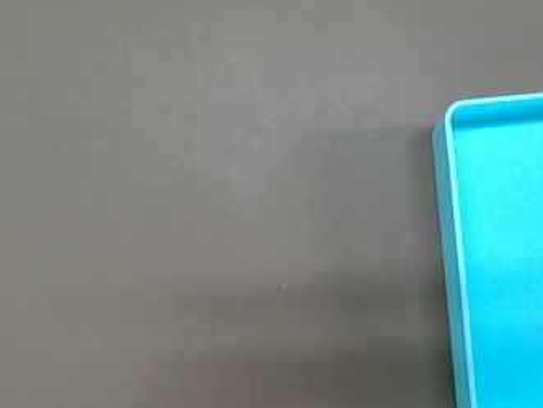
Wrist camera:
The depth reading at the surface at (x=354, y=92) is 0.567 m.
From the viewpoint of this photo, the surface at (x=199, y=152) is 0.578 m away.
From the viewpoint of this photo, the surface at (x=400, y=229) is 0.570 m away.
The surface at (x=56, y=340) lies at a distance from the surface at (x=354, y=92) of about 0.358 m.
